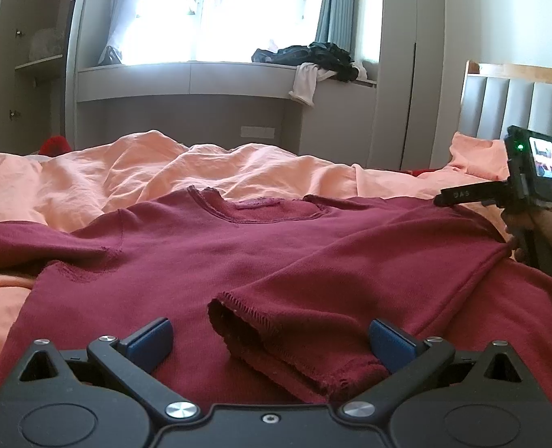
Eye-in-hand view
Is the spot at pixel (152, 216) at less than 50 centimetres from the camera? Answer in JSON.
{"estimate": true}
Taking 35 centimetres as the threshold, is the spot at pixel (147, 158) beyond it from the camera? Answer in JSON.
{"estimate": true}
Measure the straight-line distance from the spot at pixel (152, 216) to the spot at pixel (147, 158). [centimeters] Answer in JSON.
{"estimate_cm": 28.7}
